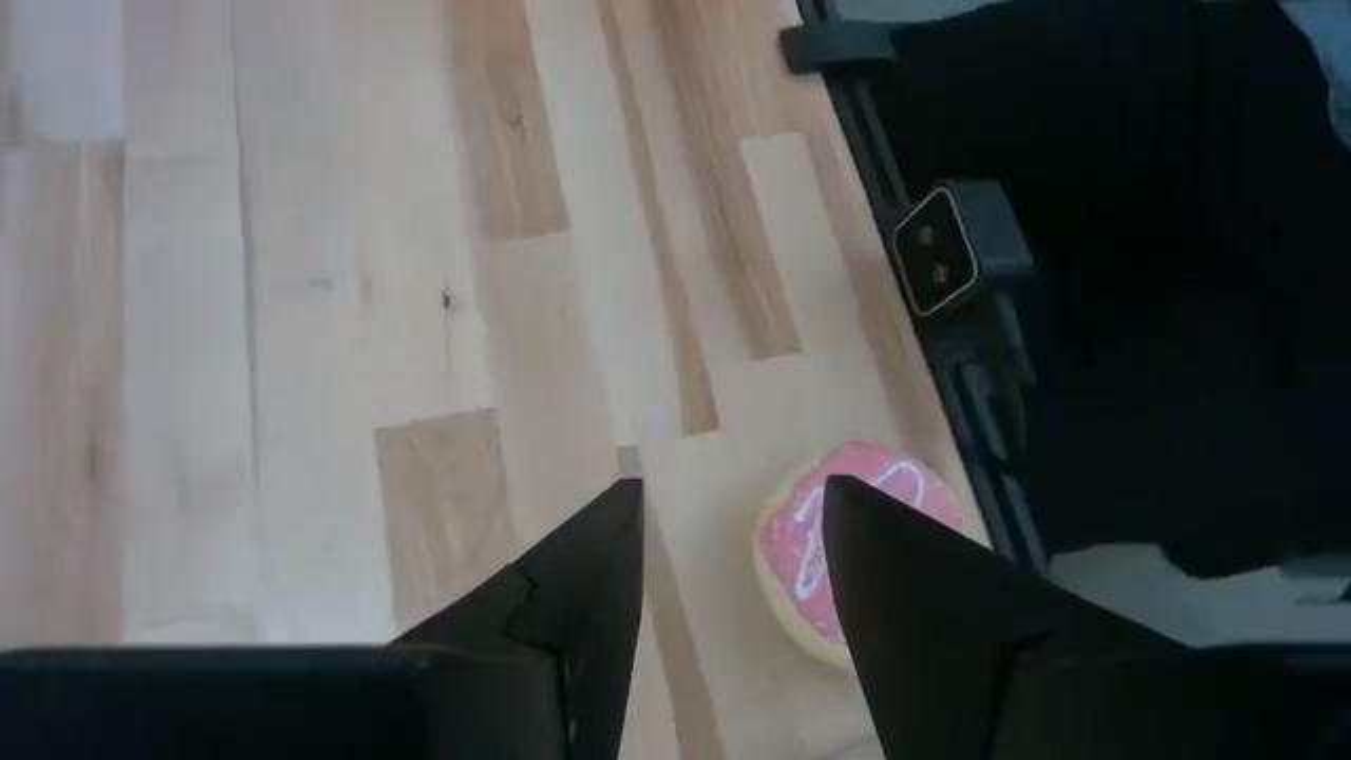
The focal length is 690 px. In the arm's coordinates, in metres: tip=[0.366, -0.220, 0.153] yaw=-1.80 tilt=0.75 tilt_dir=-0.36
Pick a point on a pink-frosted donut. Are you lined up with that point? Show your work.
Pink-frosted donut: at (790, 547)
Spot straight below the gripper: (657, 598)
Offset right in the image: about 0.045 m
Offset up in the image: about 0.016 m
Image right, in the arm's axes = (cos(yaw), sin(yaw)) = (cos(-1.80), sin(-1.80)) = (-0.227, -0.974)
Image up, in the arm's axes = (-sin(yaw), cos(yaw)) = (0.974, -0.227)
Move = offset right * image right + offset up * image up = 0.045 * (-0.227, -0.974) + 0.016 * (0.974, -0.227) = (0.005, -0.047) m
Goal = tip + move = (0.366, -0.220) + (0.005, -0.047) = (0.371, -0.267) m
Distance to move = sqrt(0.005^2 + (-0.047)^2) = 0.047 m
Lined up (within 0.02 m)? 0.047 >= 0.02, so no
